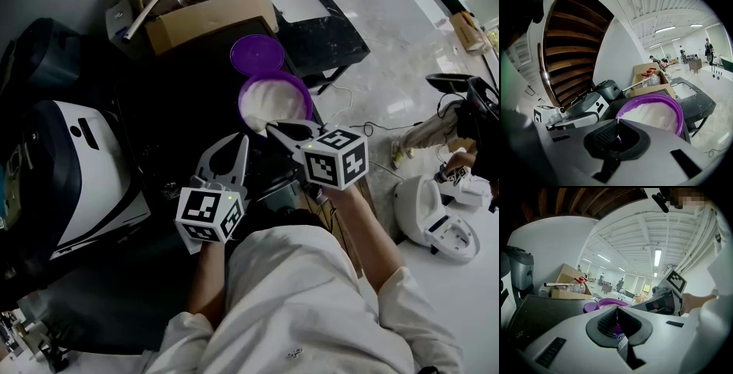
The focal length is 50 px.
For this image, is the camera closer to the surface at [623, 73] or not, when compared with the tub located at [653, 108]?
no

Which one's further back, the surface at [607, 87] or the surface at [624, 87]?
the surface at [624, 87]

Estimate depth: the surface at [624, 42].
around 101.2 cm

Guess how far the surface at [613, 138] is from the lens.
around 8.2 cm

